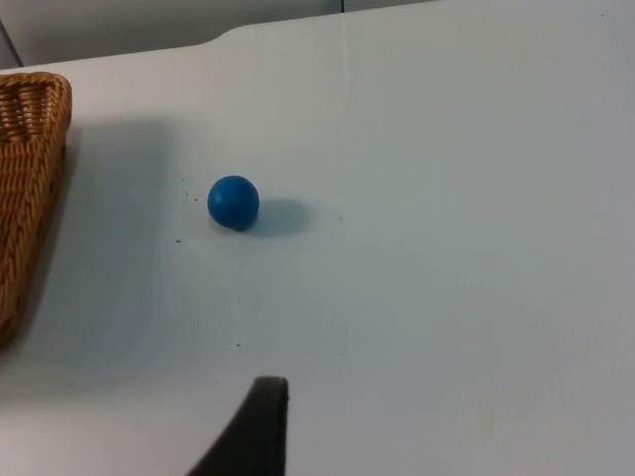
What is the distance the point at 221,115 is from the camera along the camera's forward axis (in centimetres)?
61.7

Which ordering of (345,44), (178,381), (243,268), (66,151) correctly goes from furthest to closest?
1. (345,44)
2. (66,151)
3. (243,268)
4. (178,381)

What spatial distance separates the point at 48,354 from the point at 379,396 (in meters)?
0.23

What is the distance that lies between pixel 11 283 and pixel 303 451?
0.740 ft

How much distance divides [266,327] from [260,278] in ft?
0.15

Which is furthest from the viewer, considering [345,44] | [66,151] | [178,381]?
[345,44]

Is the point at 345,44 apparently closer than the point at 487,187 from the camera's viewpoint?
No

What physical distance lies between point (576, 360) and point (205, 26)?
0.57 meters

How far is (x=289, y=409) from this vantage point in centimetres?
39.8

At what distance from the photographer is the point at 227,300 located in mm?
462

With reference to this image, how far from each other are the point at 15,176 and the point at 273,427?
0.54 metres

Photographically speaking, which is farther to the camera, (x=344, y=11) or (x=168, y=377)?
(x=344, y=11)

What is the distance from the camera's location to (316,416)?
392mm

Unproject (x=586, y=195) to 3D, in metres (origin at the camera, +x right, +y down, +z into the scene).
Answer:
(0.210, -0.033, 0.498)

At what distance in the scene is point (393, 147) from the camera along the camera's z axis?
0.56 meters

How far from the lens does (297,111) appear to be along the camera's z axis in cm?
60.9

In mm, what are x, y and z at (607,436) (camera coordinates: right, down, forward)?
(169, 116, 367)

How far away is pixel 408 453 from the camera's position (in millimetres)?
371

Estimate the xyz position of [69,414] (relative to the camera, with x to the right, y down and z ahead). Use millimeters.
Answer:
(-162, 116, 410)

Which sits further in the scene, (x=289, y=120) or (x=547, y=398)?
(x=289, y=120)

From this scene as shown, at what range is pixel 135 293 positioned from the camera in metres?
0.47

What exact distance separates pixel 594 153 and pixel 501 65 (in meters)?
0.15

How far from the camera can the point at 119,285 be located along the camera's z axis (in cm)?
48.1
